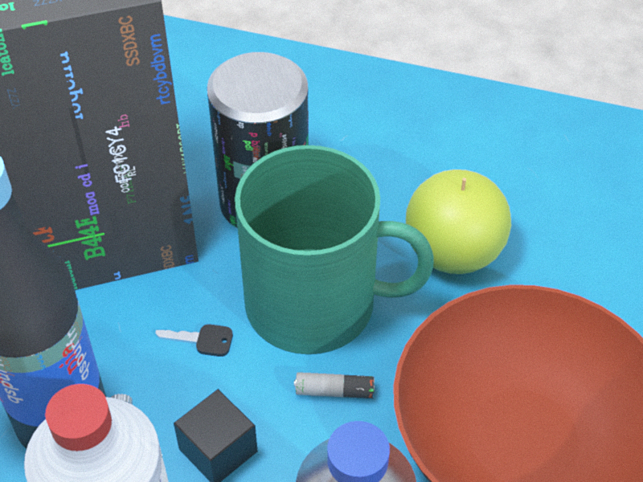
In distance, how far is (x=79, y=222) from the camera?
70.5cm

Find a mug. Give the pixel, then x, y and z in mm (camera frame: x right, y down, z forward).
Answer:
[315,218], at (-4, -16, 747)

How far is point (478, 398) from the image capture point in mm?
698

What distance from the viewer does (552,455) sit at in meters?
0.673

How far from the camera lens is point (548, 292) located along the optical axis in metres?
0.695

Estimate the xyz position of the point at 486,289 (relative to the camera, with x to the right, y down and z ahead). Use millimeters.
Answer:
(105, 31, 695)

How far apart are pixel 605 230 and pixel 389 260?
0.526ft

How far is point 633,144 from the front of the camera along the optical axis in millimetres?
845

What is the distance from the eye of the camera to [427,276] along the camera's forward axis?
701 mm

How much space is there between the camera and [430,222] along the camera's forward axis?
2.375 feet

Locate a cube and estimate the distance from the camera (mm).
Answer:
(216, 437), 646 mm

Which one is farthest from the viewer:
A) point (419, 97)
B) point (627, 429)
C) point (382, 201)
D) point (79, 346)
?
point (419, 97)

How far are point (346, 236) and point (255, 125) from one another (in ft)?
0.349

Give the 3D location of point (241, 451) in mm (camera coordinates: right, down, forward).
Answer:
(-48, 127, 660)

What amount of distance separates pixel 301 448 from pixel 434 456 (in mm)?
83

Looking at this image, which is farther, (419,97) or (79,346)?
(419,97)

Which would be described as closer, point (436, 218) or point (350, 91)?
point (436, 218)

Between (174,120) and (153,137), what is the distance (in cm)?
1.8

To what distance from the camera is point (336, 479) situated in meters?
0.530
